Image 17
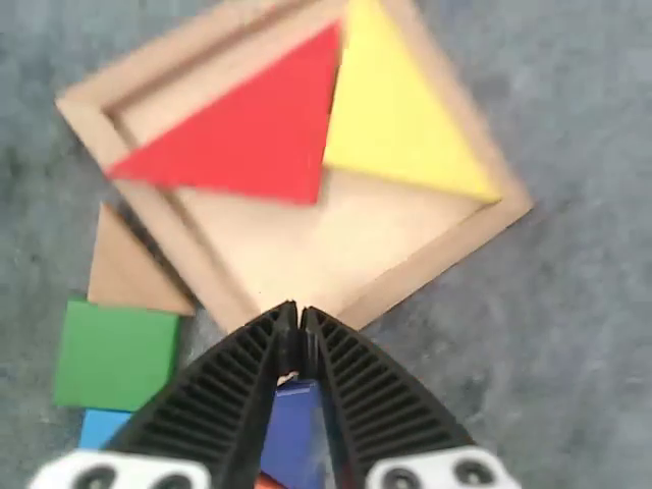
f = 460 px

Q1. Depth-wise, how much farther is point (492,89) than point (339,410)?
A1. Approximately 94 millimetres.

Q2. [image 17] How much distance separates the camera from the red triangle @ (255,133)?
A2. I'd estimate 162 millimetres.

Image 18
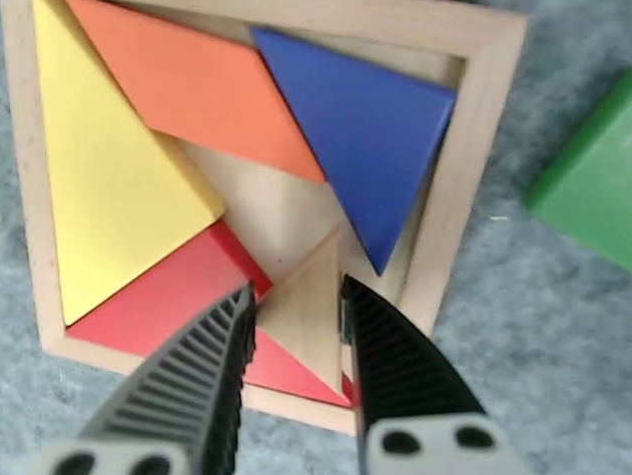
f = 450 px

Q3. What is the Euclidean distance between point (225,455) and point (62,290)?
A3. Around 104 millimetres.

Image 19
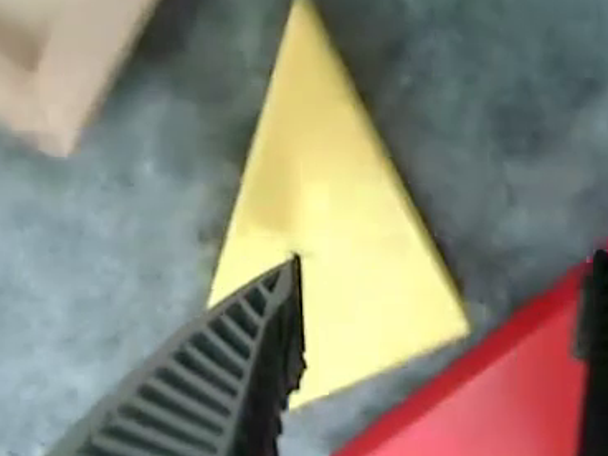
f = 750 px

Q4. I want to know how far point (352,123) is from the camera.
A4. I'd estimate 117 millimetres.

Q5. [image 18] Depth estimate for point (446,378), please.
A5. It's about 90 millimetres away.

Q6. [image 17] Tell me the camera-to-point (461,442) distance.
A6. Estimated at 80 millimetres.

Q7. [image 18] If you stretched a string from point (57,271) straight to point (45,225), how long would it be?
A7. About 17 millimetres apart.

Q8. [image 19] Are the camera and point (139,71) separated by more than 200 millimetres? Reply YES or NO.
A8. NO

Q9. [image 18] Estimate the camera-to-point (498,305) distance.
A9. Maybe 123 millimetres.

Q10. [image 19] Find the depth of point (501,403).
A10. That's 146 millimetres.

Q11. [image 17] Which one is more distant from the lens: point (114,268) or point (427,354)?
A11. It would be point (427,354).

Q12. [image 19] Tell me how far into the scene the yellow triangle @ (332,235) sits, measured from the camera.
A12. About 128 millimetres from the camera.

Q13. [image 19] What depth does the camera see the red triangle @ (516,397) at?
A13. 145 millimetres from the camera.

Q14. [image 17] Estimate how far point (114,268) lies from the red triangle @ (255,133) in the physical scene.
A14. It comes to 67 millimetres.

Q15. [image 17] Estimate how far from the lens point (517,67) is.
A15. It's about 183 millimetres away.

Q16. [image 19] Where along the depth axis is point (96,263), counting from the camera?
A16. It's 136 millimetres away.

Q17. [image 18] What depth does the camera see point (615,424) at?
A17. Depth: 136 millimetres.

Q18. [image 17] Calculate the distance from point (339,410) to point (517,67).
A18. 156 millimetres or so.

